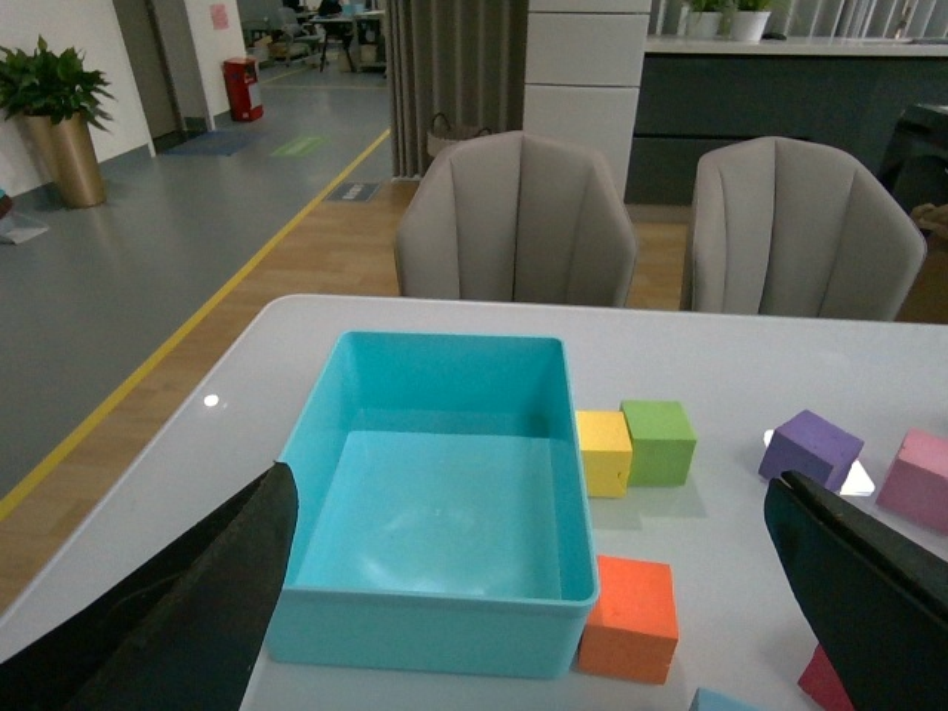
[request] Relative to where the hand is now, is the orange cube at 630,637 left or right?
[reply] Right.
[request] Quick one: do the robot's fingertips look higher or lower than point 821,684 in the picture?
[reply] Higher.
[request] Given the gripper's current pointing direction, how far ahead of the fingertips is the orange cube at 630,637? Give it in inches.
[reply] Around 6.8 inches.
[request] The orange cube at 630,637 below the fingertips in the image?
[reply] Yes.
